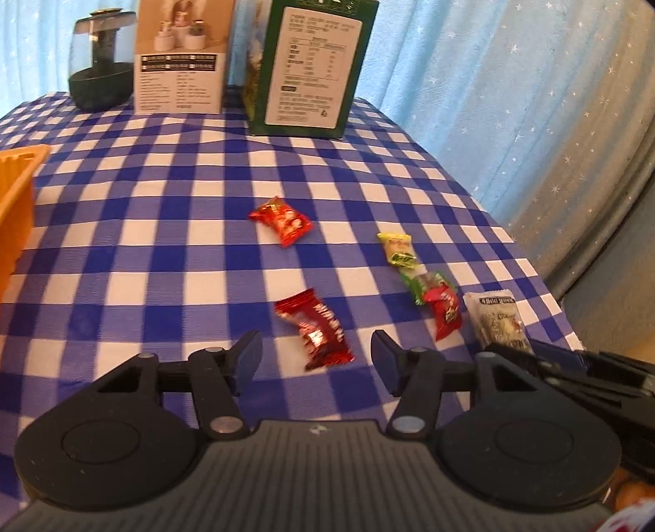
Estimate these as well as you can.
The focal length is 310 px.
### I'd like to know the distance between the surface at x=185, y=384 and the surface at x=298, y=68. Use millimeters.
348 mm

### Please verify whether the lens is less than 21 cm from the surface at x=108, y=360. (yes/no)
Yes

